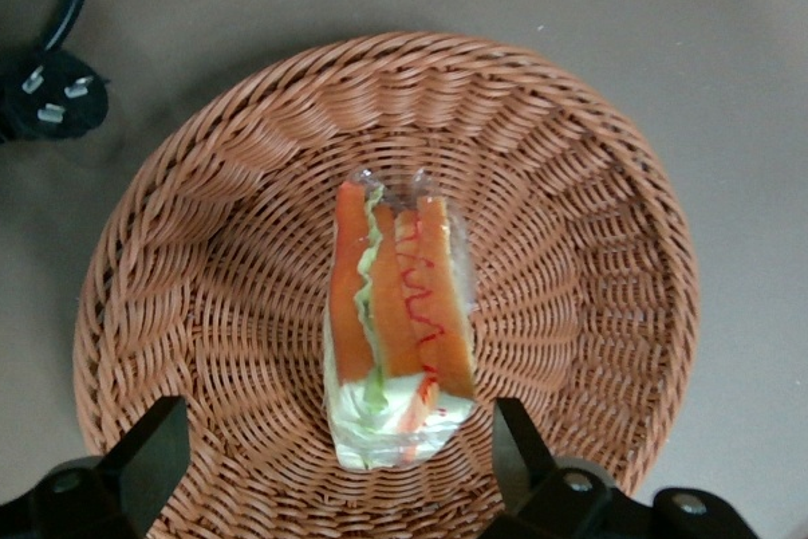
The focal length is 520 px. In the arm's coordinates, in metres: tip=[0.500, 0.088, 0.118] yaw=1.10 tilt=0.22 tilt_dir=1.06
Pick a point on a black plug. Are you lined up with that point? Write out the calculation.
Black plug: at (31, 99)
Where the gripper would land: (340, 393)
Error right in the picture ~ -0.112 m
Error up in the picture ~ 0.100 m
Picture right, in the arm's axes = (cos(yaw), sin(yaw)) = (cos(1.10), sin(1.10)) = (0.454, 0.891)
Picture up, in the arm's axes = (-sin(yaw), cos(yaw)) = (-0.891, 0.454)
Move = error right * picture right + error up * picture up = -0.112 * (0.454, 0.891) + 0.100 * (-0.891, 0.454) = (-0.140, -0.054) m
Target = tip + move = (0.500, 0.088) + (-0.140, -0.054) = (0.360, 0.034) m
Distance to move = sqrt((-0.140)**2 + (-0.054)**2) = 0.150 m
Lined up (within 0.02 m)? 0.150 >= 0.02, so no
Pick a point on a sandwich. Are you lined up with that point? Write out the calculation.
Sandwich: at (395, 338)
Where the gripper would land: (340, 393)
Error right in the picture ~ 0.019 m
Error up in the picture ~ 0.018 m
Picture right, in the arm's axes = (cos(yaw), sin(yaw)) = (cos(1.10), sin(1.10)) = (0.454, 0.891)
Picture up, in the arm's axes = (-sin(yaw), cos(yaw)) = (-0.891, 0.454)
Move = error right * picture right + error up * picture up = 0.019 * (0.454, 0.891) + 0.018 * (-0.891, 0.454) = (-0.007, 0.025) m
Target = tip + move = (0.500, 0.088) + (-0.007, 0.025) = (0.493, 0.113) m
Distance to move = sqrt((-0.007)**2 + 0.025**2) = 0.026 m
Lined up (within 0.02 m)? 0.026 >= 0.02, so no
